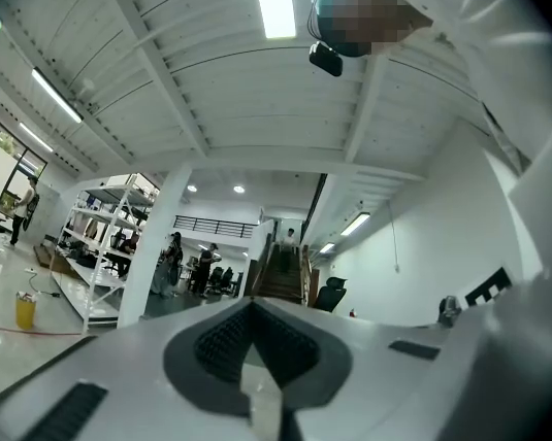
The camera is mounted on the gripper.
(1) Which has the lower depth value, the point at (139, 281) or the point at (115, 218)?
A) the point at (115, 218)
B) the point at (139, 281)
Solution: A) the point at (115, 218)
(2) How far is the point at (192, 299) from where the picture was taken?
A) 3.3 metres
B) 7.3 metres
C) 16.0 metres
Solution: A) 3.3 metres
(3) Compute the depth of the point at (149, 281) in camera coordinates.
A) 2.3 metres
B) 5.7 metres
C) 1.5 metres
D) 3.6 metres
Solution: C) 1.5 metres
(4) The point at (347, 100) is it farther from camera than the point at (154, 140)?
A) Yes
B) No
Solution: B) No
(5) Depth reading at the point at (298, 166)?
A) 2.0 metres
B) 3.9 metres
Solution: A) 2.0 metres
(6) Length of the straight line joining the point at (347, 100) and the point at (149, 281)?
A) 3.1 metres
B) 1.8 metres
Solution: A) 3.1 metres
